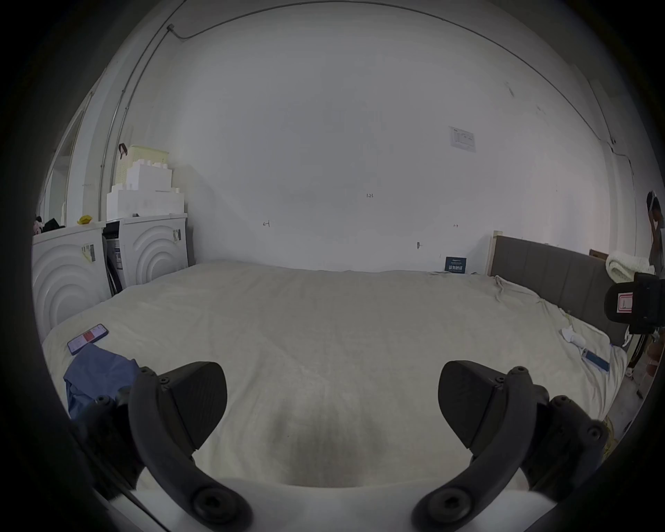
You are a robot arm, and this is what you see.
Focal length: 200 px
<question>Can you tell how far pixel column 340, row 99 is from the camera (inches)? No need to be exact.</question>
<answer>38 in from the camera.</answer>
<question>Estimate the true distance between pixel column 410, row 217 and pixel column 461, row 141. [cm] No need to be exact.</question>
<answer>It comes to 71 cm.</answer>
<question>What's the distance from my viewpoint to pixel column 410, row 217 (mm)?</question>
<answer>Estimated at 1140 mm.</answer>
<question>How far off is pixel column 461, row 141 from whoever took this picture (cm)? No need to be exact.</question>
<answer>99 cm from the camera.</answer>
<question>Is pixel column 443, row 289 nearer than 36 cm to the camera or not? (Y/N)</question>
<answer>N.</answer>
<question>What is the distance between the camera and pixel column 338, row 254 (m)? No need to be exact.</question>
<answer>About 1.21 m.</answer>
